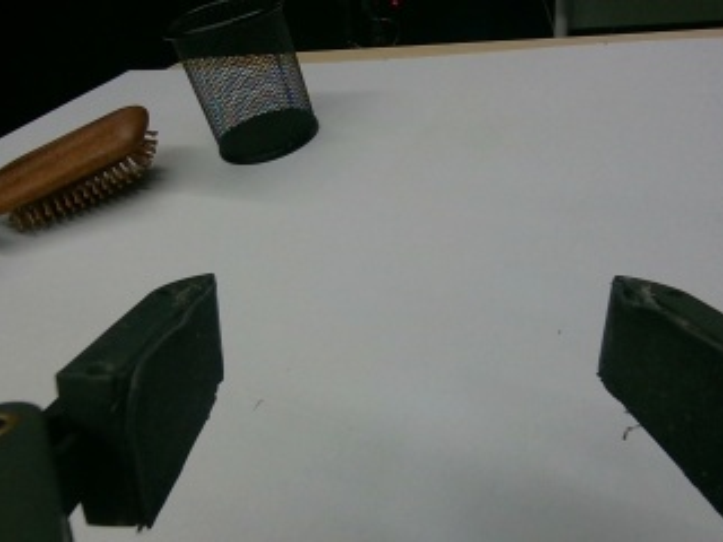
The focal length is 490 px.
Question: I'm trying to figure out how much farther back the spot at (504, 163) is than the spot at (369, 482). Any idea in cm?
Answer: Around 13.2 centimetres, I think.

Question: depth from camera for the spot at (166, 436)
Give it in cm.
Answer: Its depth is about 7.2 centimetres.

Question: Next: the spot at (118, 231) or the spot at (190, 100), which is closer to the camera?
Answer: Looks like the spot at (118, 231).

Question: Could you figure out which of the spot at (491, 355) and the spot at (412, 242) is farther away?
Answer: Probably the spot at (412, 242).

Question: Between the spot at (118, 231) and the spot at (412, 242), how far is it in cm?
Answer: Somewhere around 20.9 centimetres.

